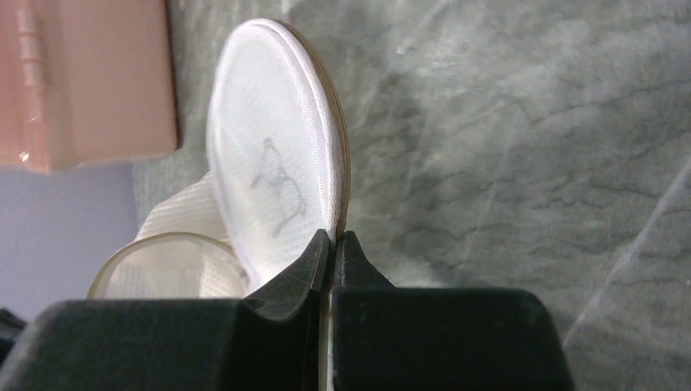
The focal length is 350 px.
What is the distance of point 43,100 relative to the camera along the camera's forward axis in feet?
0.902

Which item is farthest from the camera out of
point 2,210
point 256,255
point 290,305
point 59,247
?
point 59,247

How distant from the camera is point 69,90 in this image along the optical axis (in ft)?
0.944

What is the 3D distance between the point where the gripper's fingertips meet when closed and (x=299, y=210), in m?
0.042

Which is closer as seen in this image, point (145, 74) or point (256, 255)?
point (256, 255)

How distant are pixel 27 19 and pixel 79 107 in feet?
0.226

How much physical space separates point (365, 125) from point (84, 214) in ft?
1.953

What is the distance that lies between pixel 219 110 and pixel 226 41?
0.073m

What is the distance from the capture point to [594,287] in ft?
0.322

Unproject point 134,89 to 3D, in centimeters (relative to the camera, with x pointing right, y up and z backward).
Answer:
(-20.3, 9.8, -32.8)

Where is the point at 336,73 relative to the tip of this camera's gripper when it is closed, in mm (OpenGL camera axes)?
(-2, 77, -24)

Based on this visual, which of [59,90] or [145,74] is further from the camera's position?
[145,74]

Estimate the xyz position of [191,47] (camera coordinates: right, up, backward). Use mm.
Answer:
(-146, 133, -320)

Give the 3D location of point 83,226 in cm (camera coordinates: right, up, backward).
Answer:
(-43.1, -5.2, -56.2)

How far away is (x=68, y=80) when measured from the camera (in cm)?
28.8

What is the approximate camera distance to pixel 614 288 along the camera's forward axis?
9.5 cm

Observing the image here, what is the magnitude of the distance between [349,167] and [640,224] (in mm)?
90

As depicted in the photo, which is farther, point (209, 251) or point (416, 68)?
point (209, 251)

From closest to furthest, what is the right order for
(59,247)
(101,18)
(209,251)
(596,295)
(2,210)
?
1. (596,295)
2. (209,251)
3. (101,18)
4. (2,210)
5. (59,247)

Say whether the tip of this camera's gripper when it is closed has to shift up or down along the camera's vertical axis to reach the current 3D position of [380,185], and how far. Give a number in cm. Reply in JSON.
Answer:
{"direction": "up", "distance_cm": 2.2}

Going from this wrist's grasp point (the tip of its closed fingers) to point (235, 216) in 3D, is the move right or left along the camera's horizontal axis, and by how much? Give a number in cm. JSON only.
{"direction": "left", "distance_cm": 7.3}

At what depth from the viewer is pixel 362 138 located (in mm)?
163

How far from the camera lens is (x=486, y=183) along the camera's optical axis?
4.72 inches

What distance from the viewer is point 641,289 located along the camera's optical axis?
90 mm

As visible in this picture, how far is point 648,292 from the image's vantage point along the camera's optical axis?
89 millimetres

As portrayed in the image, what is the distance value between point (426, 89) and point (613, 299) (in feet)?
0.295
